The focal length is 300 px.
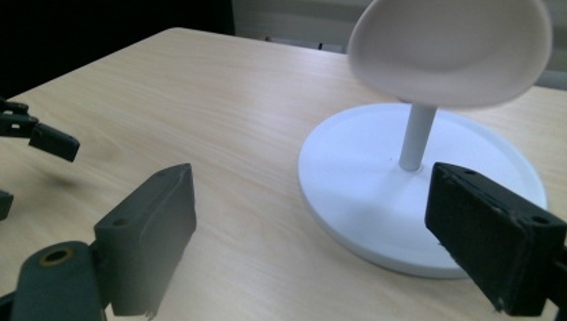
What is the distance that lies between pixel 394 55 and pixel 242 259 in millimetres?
184

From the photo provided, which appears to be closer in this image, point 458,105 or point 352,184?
point 458,105

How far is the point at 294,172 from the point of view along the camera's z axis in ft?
0.960

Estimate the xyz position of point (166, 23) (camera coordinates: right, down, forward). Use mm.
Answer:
(-511, -598, 1285)

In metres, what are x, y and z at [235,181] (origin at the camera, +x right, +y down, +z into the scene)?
(-0.046, 0.021, 0.289)

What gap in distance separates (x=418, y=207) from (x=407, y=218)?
0.052 feet

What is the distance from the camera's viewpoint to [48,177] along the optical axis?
31.6 centimetres

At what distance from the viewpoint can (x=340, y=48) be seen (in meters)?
1.567

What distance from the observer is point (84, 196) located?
289 mm

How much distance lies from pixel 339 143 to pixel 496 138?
15.3cm

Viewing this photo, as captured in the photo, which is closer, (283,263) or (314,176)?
(283,263)

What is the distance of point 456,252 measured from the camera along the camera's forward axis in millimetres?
85

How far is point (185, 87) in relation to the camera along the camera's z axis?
448 millimetres

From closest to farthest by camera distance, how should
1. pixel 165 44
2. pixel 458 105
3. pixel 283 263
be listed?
pixel 458 105
pixel 283 263
pixel 165 44

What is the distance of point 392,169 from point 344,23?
1.403 meters

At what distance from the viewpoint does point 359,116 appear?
0.337 m

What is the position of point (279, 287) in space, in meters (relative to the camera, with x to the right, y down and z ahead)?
(-0.003, 0.090, 0.208)

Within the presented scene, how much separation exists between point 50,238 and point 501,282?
0.316m

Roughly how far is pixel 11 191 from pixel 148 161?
0.458ft

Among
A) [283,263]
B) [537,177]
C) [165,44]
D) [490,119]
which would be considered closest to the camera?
[283,263]

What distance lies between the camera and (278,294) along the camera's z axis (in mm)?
204

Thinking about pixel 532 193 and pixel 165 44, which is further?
pixel 165 44

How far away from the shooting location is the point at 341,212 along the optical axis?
238 millimetres
